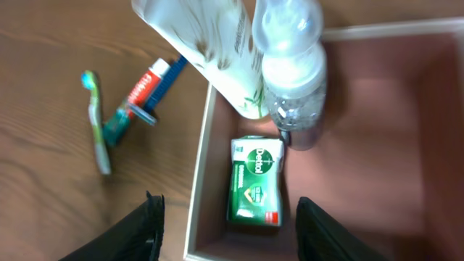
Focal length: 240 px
Prompt: Should the TCP slide left or right to align with the green-and-white Dettol pack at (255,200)?
Response: right

Prompt: Exercise: find the lateral displacement from the fingertips to the colgate toothpaste tube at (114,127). Answer in meters. Leave out the unit. Count right as positive.
Response: -0.171

Prompt: how far is the green-and-white Dettol pack in front of gripper along the direction its pointing
Answer in meters. Leave out the unit.
Response: 0.112

